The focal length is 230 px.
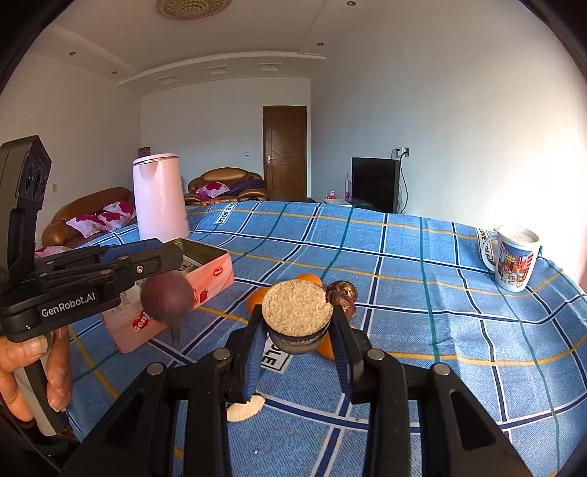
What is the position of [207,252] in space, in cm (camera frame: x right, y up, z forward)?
(-14.2, 0.0, 34.3)

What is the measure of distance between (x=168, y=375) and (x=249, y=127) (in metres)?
4.607

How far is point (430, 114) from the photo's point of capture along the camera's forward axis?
1.128m

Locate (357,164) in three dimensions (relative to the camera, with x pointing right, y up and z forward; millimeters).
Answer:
(590, 859, 2019)

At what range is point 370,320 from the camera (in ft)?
0.779

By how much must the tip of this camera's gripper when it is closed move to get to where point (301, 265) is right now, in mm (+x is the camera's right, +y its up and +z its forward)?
(8, 16, 237)

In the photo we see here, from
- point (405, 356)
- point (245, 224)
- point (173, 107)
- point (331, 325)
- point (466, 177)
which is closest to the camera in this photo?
point (331, 325)

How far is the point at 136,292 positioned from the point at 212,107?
4.547 m

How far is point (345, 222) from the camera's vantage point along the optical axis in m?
0.462

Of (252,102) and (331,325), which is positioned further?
(252,102)

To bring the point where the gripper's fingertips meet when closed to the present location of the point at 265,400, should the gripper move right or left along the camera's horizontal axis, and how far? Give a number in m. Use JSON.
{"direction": "left", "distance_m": 0.025}

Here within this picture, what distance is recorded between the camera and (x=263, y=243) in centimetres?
45.4

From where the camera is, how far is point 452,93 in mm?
863

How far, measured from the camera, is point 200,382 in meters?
0.061

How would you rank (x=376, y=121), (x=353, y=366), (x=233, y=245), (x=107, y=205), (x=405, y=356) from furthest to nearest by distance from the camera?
1. (x=107, y=205)
2. (x=376, y=121)
3. (x=233, y=245)
4. (x=405, y=356)
5. (x=353, y=366)

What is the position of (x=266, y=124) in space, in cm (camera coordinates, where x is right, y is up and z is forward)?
(-58.9, 252.6, 392.9)

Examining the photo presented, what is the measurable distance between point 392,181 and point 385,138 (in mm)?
585

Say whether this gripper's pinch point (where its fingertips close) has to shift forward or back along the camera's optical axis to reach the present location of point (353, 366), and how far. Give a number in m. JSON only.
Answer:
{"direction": "back", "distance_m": 0.057}

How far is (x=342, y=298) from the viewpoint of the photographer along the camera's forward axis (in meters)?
0.240

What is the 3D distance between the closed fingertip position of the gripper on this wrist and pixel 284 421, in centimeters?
8.8

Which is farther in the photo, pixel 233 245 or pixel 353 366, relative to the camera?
pixel 233 245

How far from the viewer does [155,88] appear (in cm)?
293.1

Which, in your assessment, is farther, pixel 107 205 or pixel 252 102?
pixel 252 102

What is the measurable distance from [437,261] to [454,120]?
1.225 meters

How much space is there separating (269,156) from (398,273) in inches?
172.55

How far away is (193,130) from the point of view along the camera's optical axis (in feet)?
11.777

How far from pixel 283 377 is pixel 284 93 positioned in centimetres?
483.8
